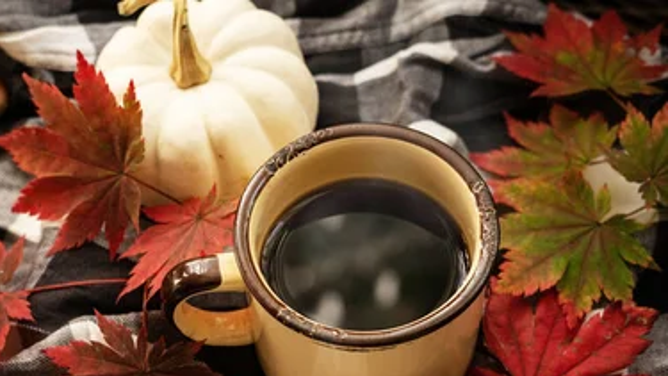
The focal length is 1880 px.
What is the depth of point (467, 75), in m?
0.702
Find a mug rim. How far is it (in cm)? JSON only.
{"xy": [401, 330], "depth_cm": 58.1}
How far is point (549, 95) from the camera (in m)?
0.678
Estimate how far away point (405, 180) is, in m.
0.619
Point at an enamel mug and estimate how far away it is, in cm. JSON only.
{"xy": [334, 351], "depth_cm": 59.1}
